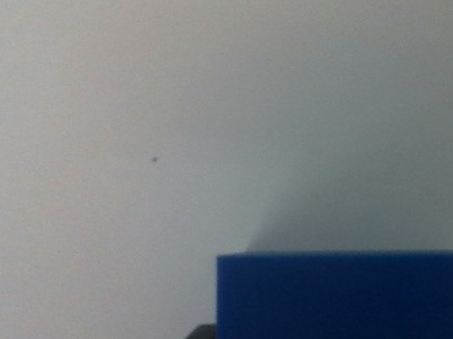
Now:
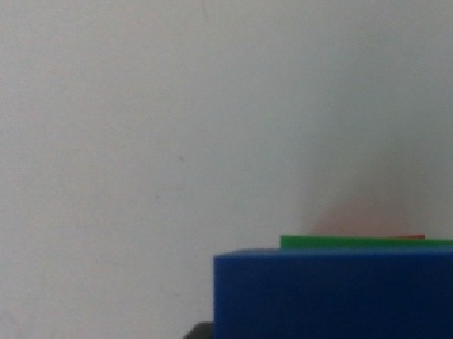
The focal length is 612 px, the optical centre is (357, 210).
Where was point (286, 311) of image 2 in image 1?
moved
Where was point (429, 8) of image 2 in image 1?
out of view
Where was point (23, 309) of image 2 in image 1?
out of view
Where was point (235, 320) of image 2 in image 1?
on the gripper
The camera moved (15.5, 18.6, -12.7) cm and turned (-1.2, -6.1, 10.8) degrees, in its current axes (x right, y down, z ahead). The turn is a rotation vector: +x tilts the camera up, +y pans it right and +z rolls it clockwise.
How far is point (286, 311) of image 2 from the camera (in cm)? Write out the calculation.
Match in image 1: it moved, so can't triangulate
Depth by eye ≈ 11.0 cm
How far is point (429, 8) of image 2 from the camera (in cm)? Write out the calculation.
Match in image 1: out of view, so can't triangulate
Depth by eye ≈ 28.1 cm
